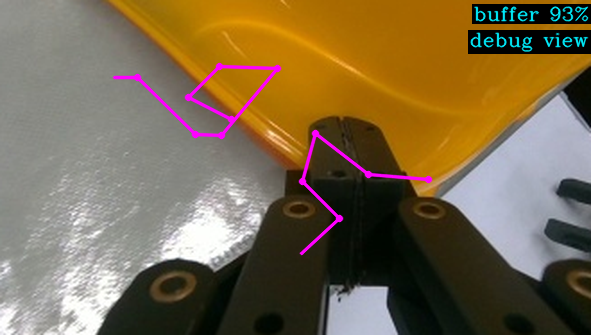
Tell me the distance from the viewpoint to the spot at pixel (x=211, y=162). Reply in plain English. About 312 mm.
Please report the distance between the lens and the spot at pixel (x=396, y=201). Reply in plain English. Roughly 85 mm.
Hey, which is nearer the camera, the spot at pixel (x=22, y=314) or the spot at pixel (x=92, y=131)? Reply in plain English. The spot at pixel (x=22, y=314) is the nearer one.
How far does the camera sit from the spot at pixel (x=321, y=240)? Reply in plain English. It's roughly 69 mm from the lens.
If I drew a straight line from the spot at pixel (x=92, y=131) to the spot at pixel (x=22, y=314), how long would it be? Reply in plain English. Approximately 126 mm.
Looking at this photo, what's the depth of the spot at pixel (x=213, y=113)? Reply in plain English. 324 mm or so.
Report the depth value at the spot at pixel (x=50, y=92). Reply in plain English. The spot at pixel (x=50, y=92) sits about 291 mm away.
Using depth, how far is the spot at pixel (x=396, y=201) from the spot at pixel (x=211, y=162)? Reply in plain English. My estimate is 244 mm.
